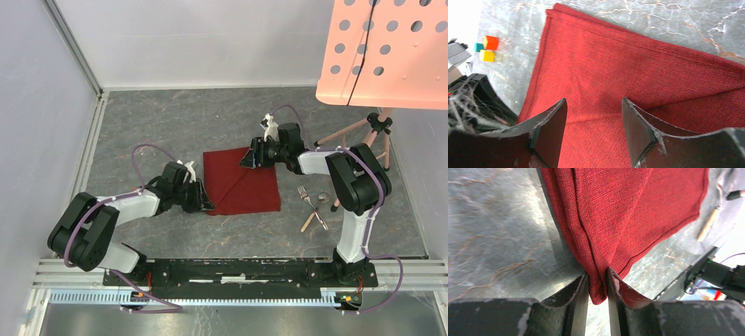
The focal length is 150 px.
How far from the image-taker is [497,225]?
0.289 feet

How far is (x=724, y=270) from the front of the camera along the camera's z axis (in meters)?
0.403

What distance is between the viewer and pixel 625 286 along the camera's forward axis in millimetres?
96

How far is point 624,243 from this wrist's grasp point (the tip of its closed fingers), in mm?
45

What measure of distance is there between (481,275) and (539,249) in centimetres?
3.8

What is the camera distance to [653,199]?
0.570 feet

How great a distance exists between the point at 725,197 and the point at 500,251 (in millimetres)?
459

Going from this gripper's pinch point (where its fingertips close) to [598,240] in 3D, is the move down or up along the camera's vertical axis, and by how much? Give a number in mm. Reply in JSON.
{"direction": "up", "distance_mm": 29}

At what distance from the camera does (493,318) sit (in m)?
0.031

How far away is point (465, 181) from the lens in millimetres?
73

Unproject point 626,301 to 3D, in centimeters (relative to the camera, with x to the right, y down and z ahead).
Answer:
(1.3, 2.3, 7.0)

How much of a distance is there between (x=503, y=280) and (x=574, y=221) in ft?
0.209

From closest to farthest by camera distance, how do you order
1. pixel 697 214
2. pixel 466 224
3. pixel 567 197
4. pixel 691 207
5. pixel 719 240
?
pixel 466 224, pixel 567 197, pixel 691 207, pixel 697 214, pixel 719 240

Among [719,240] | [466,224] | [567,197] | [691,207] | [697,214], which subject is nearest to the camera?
[466,224]

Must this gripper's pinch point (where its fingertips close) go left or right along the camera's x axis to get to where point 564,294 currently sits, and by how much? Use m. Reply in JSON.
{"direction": "left", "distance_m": 0.017}

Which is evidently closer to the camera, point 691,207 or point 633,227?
point 633,227

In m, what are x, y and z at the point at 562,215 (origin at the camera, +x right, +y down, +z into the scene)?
(-0.026, -0.027, 0.108)

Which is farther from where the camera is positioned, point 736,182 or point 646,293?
point 736,182

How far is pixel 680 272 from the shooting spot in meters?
0.356

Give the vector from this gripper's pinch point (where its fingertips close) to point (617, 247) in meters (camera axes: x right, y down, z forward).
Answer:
(0.021, -0.023, 0.009)

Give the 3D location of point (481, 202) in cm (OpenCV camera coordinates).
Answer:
(-6.3, -2.7, 8.0)

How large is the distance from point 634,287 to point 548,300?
182mm

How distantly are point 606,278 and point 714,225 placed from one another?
0.395 metres

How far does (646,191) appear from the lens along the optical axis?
161 millimetres

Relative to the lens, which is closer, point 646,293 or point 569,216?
point 569,216

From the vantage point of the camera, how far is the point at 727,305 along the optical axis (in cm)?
3.3

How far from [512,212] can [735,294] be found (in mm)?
491
